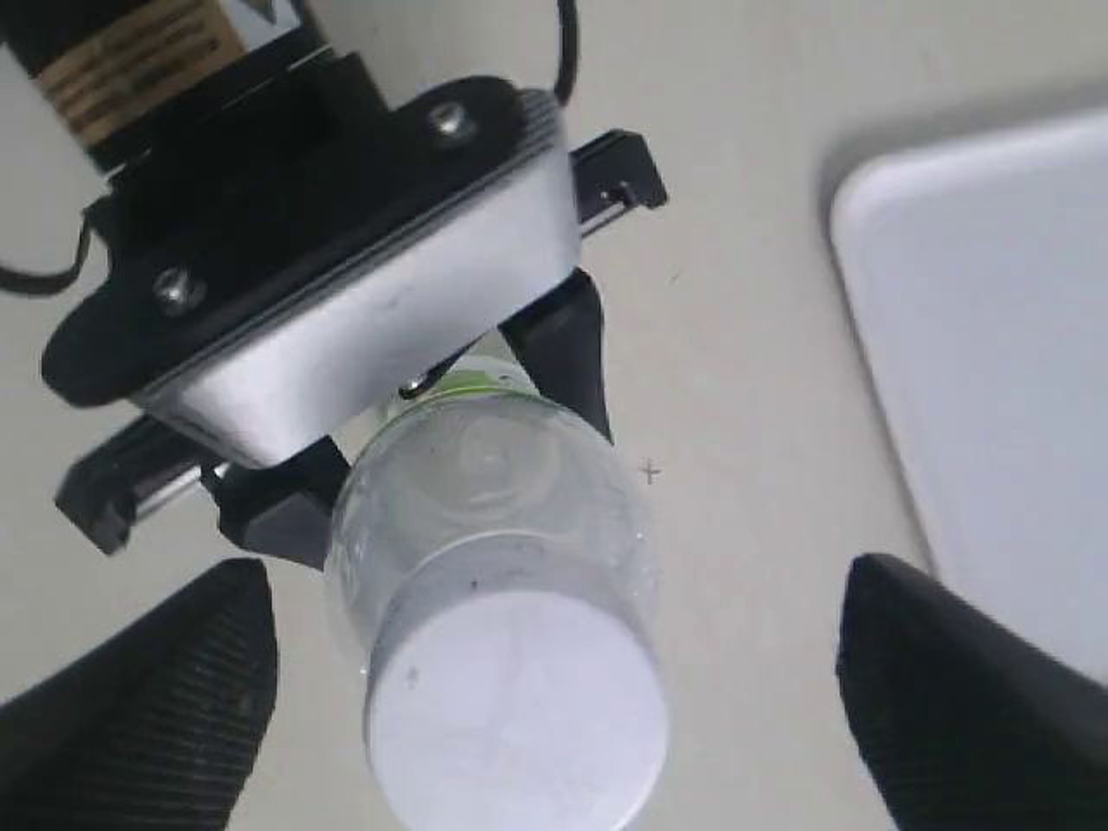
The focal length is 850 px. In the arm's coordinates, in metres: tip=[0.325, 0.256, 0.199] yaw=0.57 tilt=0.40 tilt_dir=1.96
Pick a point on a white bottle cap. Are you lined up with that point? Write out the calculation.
White bottle cap: at (516, 714)
Spot straight below the gripper: (563, 622)
Offset right in the picture ≈ -0.006 m
Offset up in the picture ≈ -0.010 m
Picture right, in the arm's axes = (cos(yaw), sin(yaw)) = (cos(0.57), sin(0.57)) = (0.842, 0.540)
Picture up, in the arm's axes = (-sin(yaw), cos(yaw)) = (-0.540, 0.842)
Move = offset right · picture right + offset up · picture up = -0.006 · (0.842, 0.540) + (-0.010) · (-0.540, 0.842) = (0.000, -0.012) m
Target = tip + move = (0.325, 0.256) + (0.000, -0.012) = (0.325, 0.244) m
Length of the move = √(0.000² + (-0.012)²) = 0.012 m
Lined up (within 0.02 m)? 0.012 < 0.02, so yes
